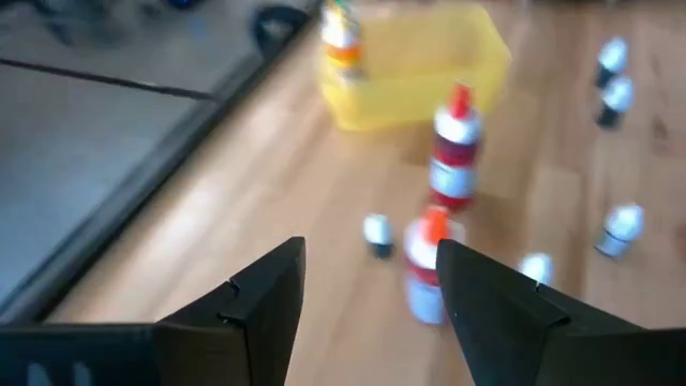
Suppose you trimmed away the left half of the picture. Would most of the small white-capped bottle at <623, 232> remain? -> Yes.
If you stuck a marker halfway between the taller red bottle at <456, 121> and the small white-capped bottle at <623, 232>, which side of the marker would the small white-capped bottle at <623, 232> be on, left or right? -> Right.
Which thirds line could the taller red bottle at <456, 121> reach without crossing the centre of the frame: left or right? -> Right.
